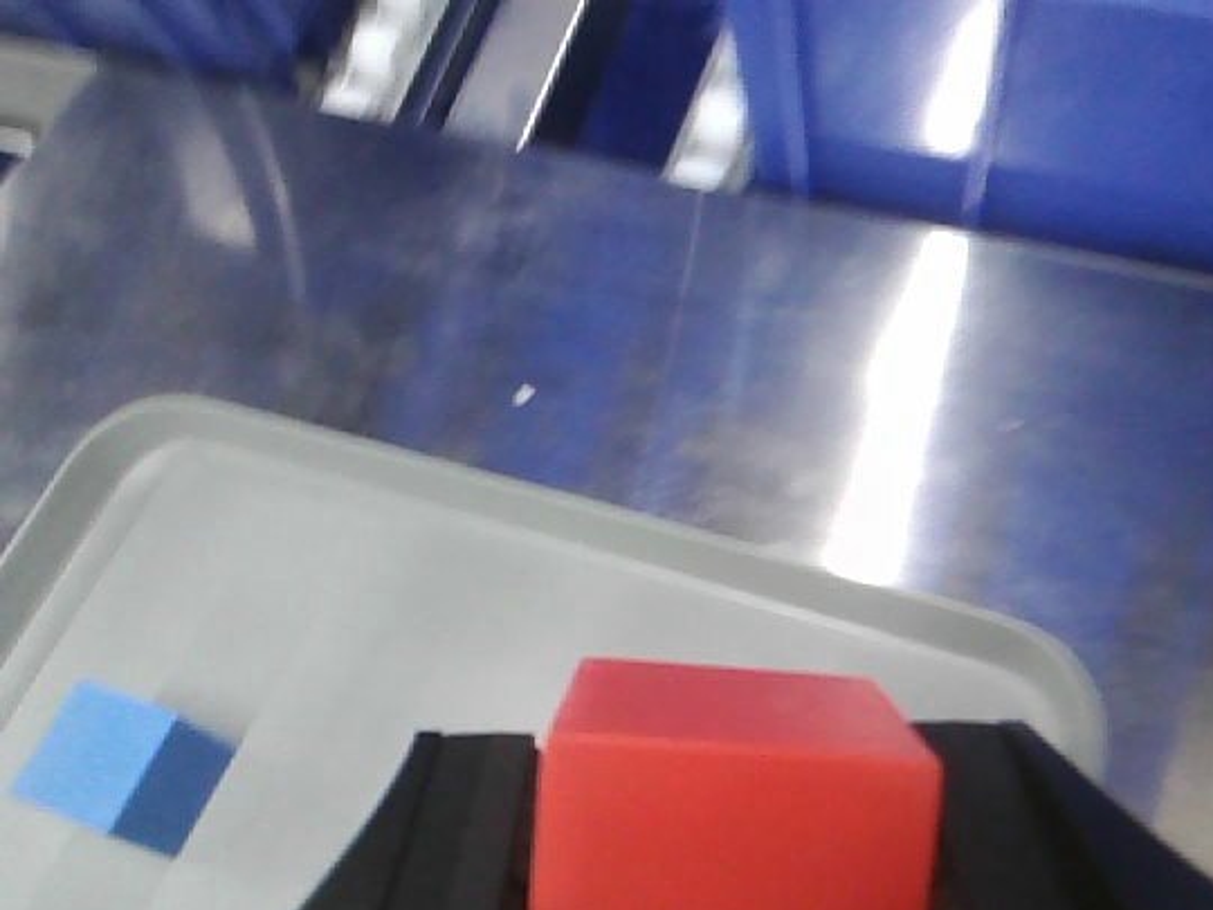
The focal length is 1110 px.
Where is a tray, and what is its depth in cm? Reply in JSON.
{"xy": [322, 594], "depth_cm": 37.3}
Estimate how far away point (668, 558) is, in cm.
34.4
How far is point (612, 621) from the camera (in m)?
0.34
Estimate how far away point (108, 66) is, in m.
0.51
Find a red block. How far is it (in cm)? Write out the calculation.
Location: (735, 830)
Endpoints: (533, 866), (929, 893)
Apparent size = sqrt((929 - 533)**2 + (893 - 866)**2) = 397 px
True size ~ 3.0 cm
Depth = focal length * true size / apparent size = 1110 * 3.0 / 397 = 8.4 cm
